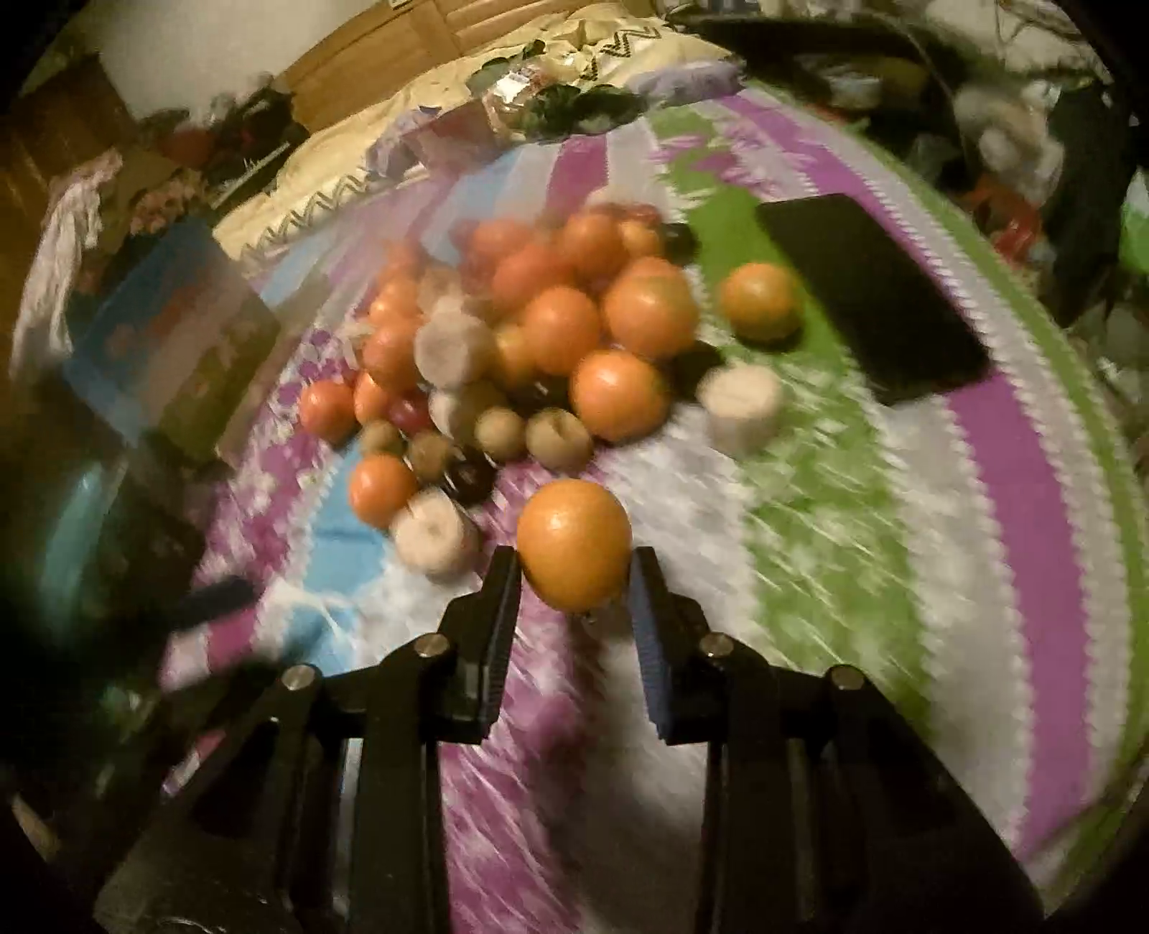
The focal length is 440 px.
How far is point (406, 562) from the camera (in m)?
0.175
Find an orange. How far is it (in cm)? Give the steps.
Pixel: (573, 543)
Edges: (574, 479), (574, 615)
Size in the image = 615 - 479 = 136 px
True size ≈ 3.8 cm
Depth = focal length · true size / size in the image = 440 · 3.8 / 136 = 12.3 cm
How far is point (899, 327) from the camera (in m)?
0.156
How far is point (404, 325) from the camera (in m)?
0.210
